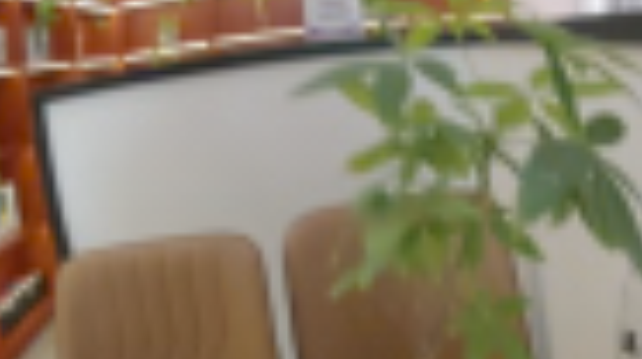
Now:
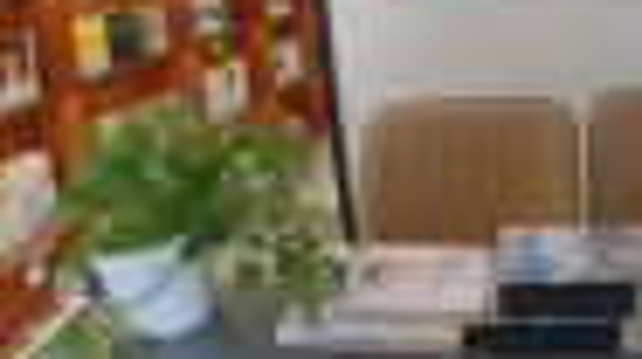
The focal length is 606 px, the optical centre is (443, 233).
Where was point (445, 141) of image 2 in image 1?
[132, 290]
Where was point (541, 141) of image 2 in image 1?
[229, 285]
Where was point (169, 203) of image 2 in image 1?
out of view
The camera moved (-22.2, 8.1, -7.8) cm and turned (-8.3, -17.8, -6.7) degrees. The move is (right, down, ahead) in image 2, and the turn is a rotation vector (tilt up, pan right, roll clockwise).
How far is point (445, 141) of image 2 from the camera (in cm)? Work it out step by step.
Same point in image 1: (132, 290)
Lens distortion: too large to triangulate
Depth ≈ 112.6 cm
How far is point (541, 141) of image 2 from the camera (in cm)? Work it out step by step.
Same point in image 1: (229, 285)
Lens distortion: too large to triangulate
Depth ≈ 108.9 cm
